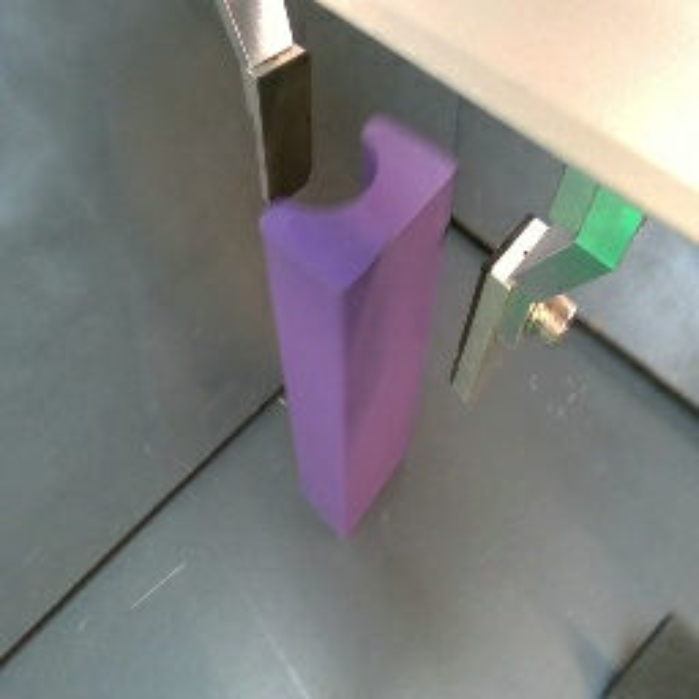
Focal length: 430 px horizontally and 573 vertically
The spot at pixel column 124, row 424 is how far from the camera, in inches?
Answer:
That's 9.0 inches.
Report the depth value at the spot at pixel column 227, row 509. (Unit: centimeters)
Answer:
24.6 centimeters, roughly.
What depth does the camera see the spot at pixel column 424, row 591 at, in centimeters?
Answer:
Roughly 22.5 centimeters.
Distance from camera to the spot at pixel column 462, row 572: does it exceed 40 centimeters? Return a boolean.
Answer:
false
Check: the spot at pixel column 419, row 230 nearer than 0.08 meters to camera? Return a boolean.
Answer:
false
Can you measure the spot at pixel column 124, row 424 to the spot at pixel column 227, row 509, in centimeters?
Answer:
Estimated: 6.7 centimeters.
